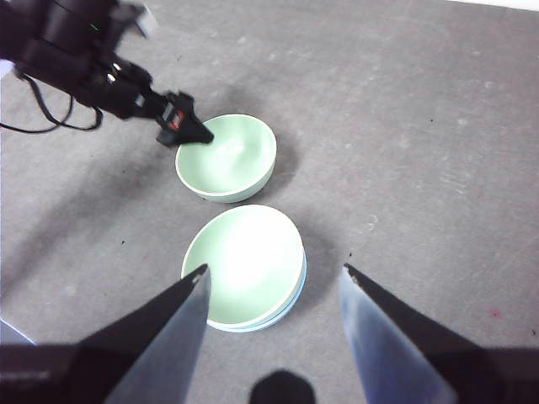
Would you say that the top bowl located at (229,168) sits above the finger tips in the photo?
Yes

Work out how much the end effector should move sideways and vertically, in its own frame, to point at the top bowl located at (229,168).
Left 6.5 centimetres / down 8.0 centimetres

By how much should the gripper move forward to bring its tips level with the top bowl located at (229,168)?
40.3 centimetres

